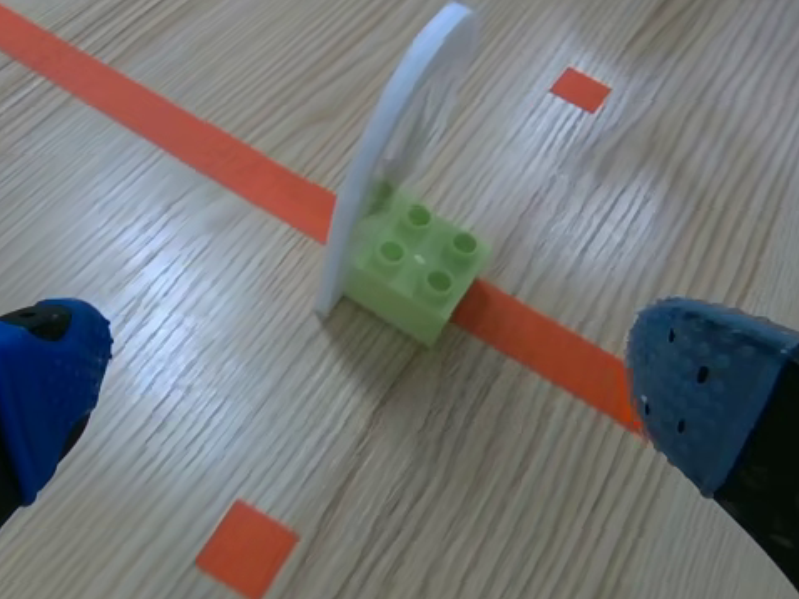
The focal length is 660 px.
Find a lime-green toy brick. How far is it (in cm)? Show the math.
Pixel: (415, 266)
Opposite edges: (379, 315), (438, 218)
Span in pixels = sqrt((438 - 379)^2 + (315 - 218)^2) = 114 px
True span ≈ 3.4 cm
Depth = focal length * true span / span in pixels = 660 * 3.4 / 114 = 19.7 cm
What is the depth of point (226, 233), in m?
0.220
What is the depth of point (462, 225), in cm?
22.6
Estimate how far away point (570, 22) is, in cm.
28.2
